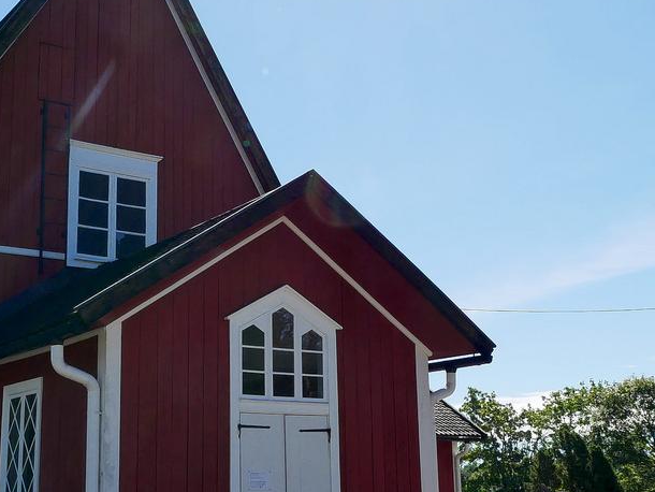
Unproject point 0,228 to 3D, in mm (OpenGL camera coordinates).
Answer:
(-4355, 230, -12978)

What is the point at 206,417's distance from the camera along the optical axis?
396 inches

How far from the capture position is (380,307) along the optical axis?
11626 mm

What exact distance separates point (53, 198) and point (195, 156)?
249 cm

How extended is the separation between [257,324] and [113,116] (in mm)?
5114

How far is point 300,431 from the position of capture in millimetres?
10727

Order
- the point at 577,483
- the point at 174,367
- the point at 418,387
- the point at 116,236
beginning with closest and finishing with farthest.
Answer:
the point at 174,367, the point at 418,387, the point at 116,236, the point at 577,483

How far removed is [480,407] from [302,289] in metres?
44.5

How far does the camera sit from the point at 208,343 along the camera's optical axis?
10228 millimetres

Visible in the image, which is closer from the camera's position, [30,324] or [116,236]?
[30,324]

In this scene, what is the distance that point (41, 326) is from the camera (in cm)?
957

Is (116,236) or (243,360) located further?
(116,236)

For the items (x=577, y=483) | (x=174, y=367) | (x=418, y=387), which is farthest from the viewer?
(x=577, y=483)

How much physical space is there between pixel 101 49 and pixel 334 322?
5991mm

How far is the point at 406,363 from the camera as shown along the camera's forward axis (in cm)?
1178

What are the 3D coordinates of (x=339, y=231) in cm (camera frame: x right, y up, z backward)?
(12, 17, -1137)

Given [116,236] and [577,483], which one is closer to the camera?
[116,236]

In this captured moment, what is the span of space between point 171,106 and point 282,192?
507 cm

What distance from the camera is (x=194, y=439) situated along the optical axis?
390 inches

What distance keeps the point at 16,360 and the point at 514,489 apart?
43.1 metres

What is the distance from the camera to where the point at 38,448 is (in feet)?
33.7

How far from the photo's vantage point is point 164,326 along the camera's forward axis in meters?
9.90

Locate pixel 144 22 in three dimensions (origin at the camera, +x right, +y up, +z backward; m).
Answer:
(-2.81, 3.44, -15.01)
